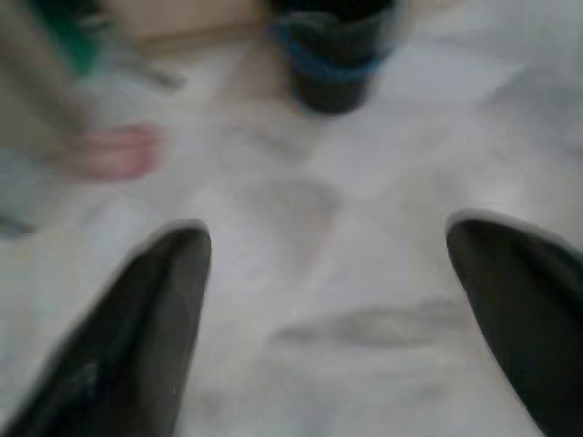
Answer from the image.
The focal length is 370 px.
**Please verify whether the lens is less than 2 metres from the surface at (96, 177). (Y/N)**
Y.

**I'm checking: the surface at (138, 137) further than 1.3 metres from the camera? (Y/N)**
N.

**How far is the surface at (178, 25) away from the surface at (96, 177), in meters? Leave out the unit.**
0.436

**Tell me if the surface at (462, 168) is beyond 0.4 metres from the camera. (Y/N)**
Y.

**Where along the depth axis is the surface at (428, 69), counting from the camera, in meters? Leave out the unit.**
0.926

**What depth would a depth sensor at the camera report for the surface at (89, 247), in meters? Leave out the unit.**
0.843

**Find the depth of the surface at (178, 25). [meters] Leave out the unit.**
0.926

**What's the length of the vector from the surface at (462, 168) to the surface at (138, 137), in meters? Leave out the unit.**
0.783

